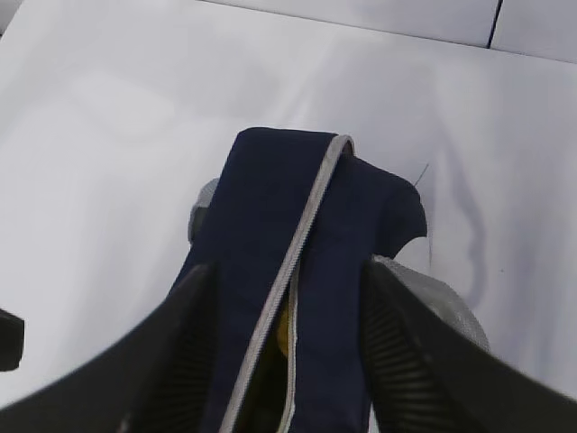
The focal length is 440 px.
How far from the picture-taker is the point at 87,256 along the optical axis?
20.29 inches

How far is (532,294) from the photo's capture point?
38.8cm

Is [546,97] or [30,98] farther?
[30,98]

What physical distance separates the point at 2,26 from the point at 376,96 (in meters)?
0.69

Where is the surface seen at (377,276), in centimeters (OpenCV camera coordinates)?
(2.1, 1.9, 10.7)

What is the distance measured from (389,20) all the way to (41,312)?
1.670 ft

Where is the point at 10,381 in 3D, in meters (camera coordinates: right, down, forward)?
(-0.311, 0.201, 0.493)

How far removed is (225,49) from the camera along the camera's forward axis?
1.821ft

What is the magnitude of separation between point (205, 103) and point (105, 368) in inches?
19.49

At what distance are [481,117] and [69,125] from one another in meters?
0.50

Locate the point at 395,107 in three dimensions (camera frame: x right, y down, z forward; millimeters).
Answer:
(112, -98, 472)

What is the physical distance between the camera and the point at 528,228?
40.4cm

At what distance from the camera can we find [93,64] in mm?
607

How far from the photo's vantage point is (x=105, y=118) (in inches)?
22.51

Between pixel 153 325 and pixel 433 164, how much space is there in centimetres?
40.0

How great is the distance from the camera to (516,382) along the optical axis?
0.223 feet

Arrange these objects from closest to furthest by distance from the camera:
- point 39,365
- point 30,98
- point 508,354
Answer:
1. point 508,354
2. point 39,365
3. point 30,98

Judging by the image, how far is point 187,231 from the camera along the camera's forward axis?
1.610ft

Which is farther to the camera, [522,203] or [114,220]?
[114,220]

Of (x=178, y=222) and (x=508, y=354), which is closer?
(x=508, y=354)

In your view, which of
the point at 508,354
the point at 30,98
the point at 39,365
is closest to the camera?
the point at 508,354

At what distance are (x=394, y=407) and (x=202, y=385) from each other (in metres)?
0.04

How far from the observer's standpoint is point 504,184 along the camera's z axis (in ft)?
1.38
